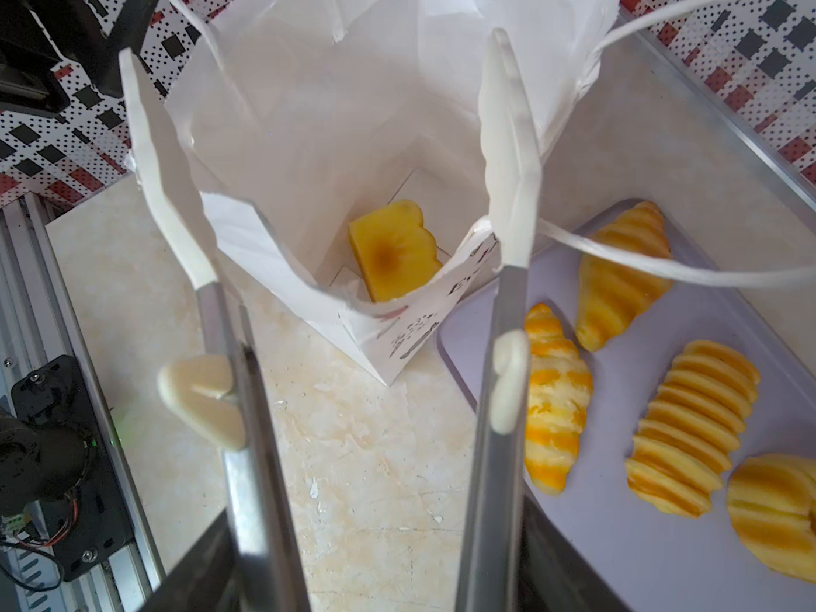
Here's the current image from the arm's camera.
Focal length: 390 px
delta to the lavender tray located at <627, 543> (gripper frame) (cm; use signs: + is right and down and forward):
[21.6, 23.4, 15.6]
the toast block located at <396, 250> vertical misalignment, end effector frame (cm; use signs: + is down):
3.0
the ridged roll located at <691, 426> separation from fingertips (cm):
35.1
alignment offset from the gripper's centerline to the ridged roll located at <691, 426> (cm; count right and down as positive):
[26.1, 14.0]
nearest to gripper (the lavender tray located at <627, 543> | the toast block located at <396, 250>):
toast block
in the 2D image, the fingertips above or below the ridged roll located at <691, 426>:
below
